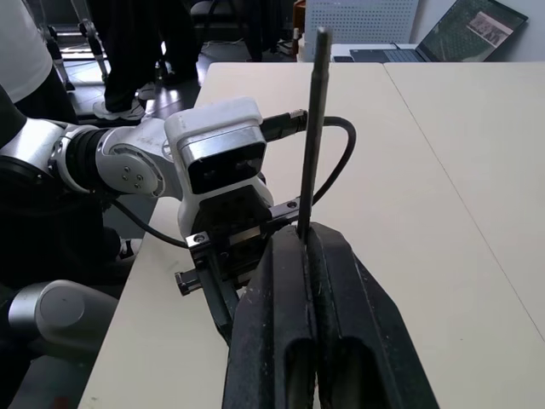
The picture puts the surface at (428, 147) at a depth of 19.2 in.
The depth gap between the surface at (203, 135) and the farther surface at (44, 190) is 5.1 in.
Seen from the camera, the surface at (467, 256) lies at a depth of 13.7 in.
The picture puts the surface at (117, 371) at a depth of 10.5 in.
The range offset of the surface at (421, 187) beyond the surface at (490, 273) is 3.8 in.
